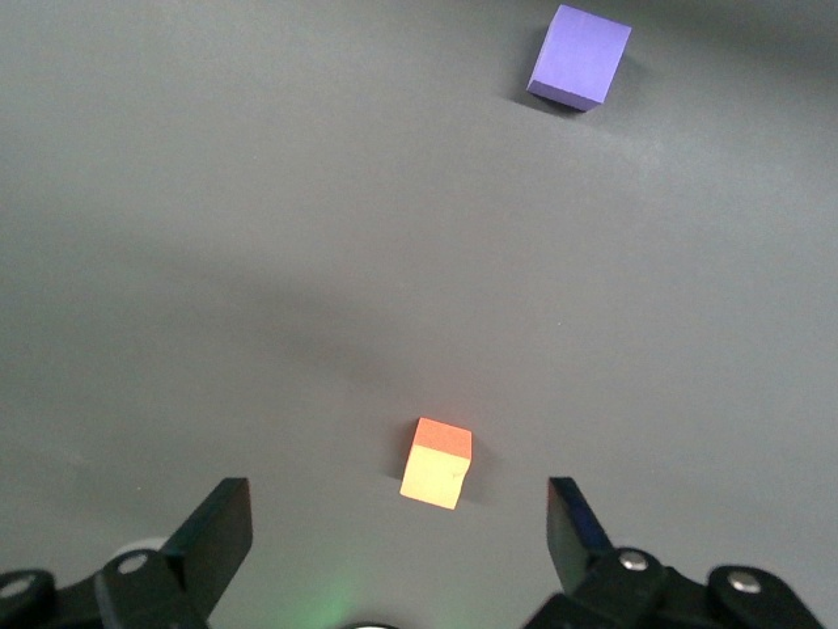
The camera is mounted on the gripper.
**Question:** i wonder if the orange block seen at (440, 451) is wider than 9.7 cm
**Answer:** No.

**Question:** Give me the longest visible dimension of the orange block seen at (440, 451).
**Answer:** I'd say 8 cm.

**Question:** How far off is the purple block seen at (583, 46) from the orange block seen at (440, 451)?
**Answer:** Somewhere around 39 cm.

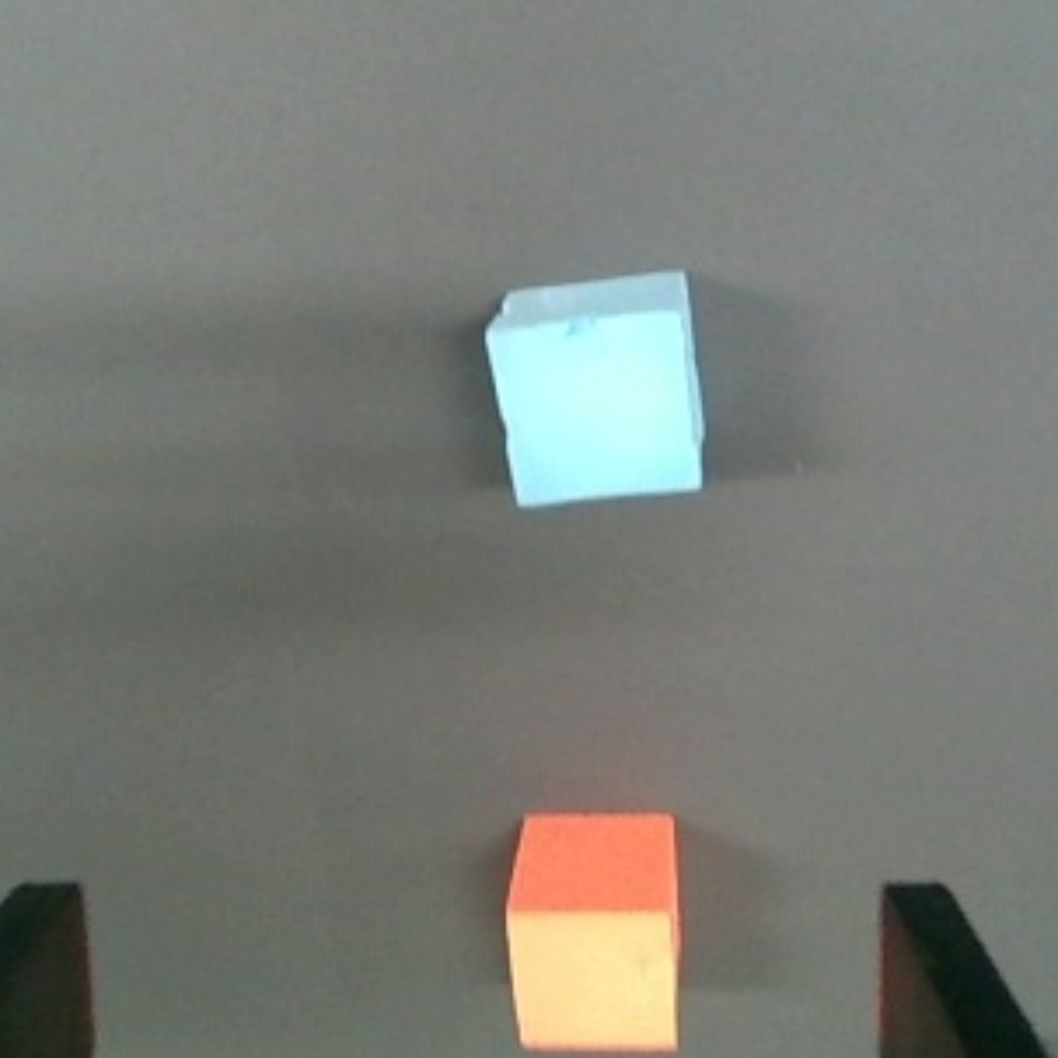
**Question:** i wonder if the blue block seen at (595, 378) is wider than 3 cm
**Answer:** Yes.

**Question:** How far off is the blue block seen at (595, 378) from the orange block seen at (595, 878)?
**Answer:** Somewhere around 20 cm.

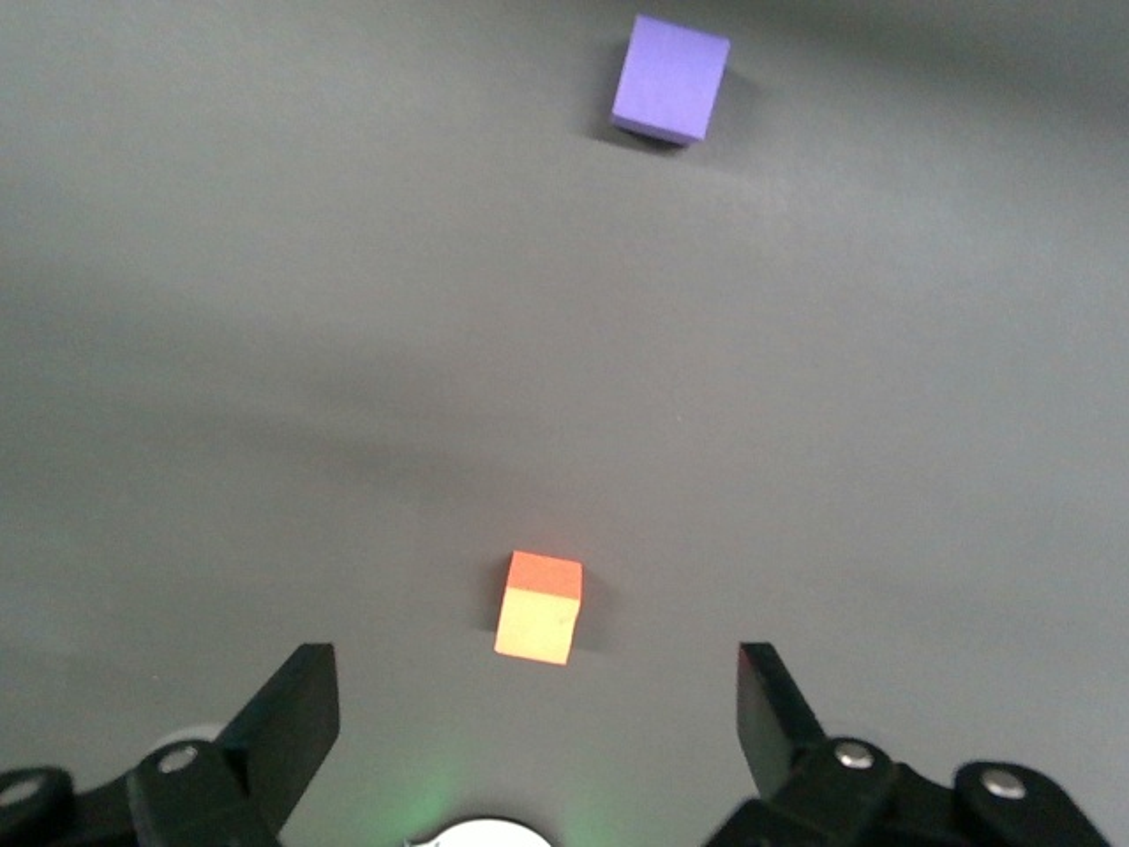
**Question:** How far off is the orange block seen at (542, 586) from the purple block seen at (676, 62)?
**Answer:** Somewhere around 39 cm.

